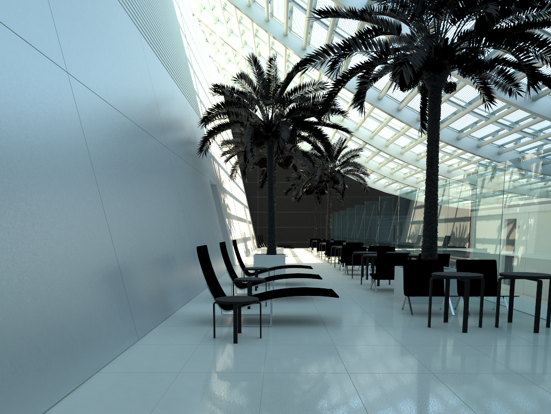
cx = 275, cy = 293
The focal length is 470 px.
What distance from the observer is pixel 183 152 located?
12.4 m

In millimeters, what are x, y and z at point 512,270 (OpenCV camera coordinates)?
(4227, -429, 8366)

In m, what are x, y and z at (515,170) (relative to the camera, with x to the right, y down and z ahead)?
(4.23, -2.19, 8.27)

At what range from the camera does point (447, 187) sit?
1147cm

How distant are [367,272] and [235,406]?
10301 millimetres

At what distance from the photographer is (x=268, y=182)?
14879 millimetres

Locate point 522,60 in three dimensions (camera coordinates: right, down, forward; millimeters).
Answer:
(4012, -3796, 7613)

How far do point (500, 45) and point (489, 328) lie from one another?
4895 mm

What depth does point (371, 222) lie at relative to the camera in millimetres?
20000

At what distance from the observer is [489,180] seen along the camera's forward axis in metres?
8.67

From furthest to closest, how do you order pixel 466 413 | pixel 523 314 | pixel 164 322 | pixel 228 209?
pixel 228 209
pixel 523 314
pixel 164 322
pixel 466 413

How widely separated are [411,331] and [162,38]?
37.5 ft

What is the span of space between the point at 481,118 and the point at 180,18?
12.5 meters

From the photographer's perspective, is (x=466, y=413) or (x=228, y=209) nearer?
(x=466, y=413)

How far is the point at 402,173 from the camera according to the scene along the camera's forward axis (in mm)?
32446

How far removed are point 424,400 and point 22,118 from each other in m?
4.27

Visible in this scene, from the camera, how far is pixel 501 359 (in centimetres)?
504

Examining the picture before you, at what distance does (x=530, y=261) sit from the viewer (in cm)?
776

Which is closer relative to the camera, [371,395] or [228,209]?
[371,395]

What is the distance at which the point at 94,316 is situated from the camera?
4.79m

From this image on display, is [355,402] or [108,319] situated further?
[108,319]

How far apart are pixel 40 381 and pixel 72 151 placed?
275 cm

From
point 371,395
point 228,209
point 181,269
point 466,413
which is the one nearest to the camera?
point 466,413
